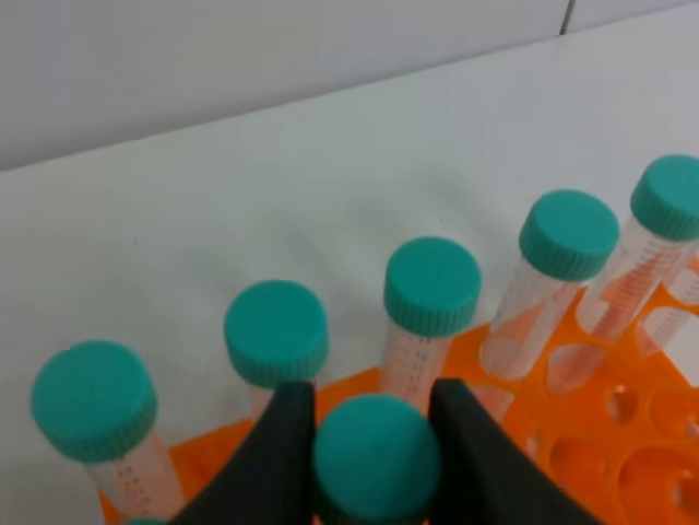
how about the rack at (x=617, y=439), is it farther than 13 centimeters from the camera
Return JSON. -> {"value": true}
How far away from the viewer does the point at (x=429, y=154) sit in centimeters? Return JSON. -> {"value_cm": 32.0}
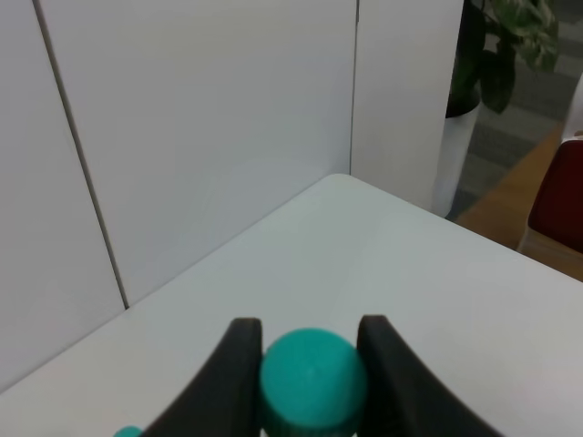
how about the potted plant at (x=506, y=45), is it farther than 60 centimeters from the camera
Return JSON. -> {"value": true}
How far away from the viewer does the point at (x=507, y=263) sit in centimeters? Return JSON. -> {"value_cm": 61.2}
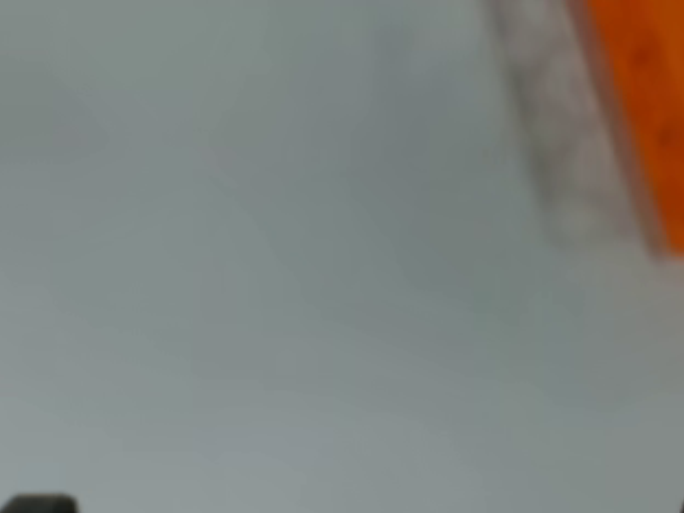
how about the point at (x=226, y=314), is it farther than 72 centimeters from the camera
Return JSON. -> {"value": false}
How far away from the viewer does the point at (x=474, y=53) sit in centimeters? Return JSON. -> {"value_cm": 50.2}
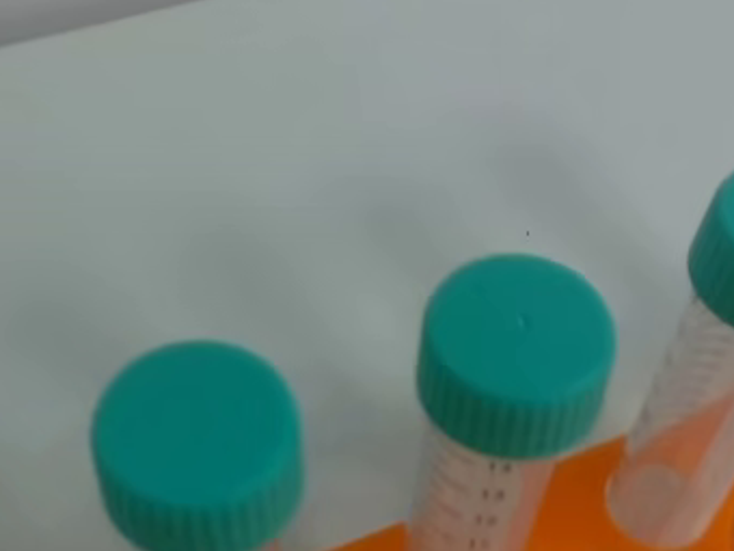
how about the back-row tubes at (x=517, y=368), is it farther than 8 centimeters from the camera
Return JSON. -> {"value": true}
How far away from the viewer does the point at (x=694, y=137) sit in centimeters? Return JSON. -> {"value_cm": 31.4}
